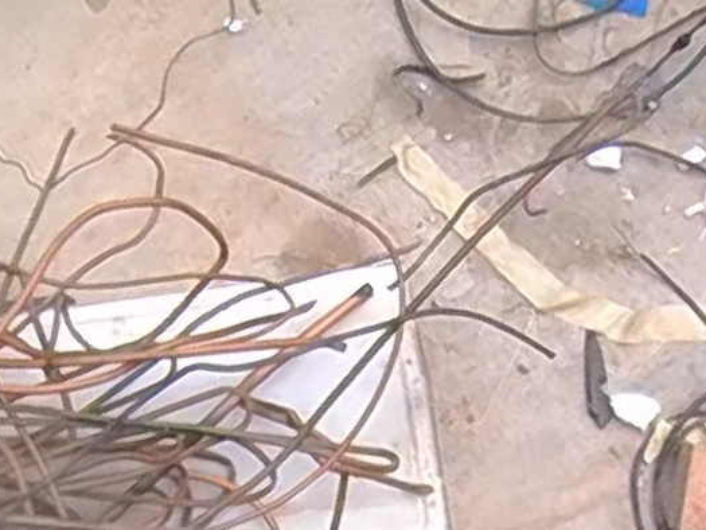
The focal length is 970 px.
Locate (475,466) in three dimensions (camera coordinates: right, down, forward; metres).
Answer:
(0.160, 0.262, 1.268)

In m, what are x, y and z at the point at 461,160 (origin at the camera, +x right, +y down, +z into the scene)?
(0.151, -0.144, 1.345)

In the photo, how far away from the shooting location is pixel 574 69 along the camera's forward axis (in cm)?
137.7

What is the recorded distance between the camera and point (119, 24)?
1.381 meters

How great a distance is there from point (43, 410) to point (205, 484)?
23.7 centimetres

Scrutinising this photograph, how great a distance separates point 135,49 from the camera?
1.379 m

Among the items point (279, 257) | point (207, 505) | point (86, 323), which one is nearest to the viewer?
point (207, 505)

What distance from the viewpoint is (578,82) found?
4.497 feet

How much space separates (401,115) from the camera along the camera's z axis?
135.0 centimetres

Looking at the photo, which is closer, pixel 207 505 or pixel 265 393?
pixel 207 505

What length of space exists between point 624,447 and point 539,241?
292mm

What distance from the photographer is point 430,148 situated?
1345 mm

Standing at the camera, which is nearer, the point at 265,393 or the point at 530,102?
the point at 265,393

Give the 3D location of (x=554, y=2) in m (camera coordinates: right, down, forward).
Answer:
(0.290, -0.378, 1.397)

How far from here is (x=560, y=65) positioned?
138.2 centimetres

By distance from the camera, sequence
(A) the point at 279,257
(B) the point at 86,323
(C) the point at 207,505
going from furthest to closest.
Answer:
1. (A) the point at 279,257
2. (B) the point at 86,323
3. (C) the point at 207,505

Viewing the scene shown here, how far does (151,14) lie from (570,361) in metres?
0.761

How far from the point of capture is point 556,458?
1.277 m

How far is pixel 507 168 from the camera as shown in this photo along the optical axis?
1350 millimetres

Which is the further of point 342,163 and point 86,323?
point 342,163

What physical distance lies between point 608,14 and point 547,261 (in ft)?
1.247

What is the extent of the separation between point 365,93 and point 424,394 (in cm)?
43.7

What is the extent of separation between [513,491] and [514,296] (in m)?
0.257
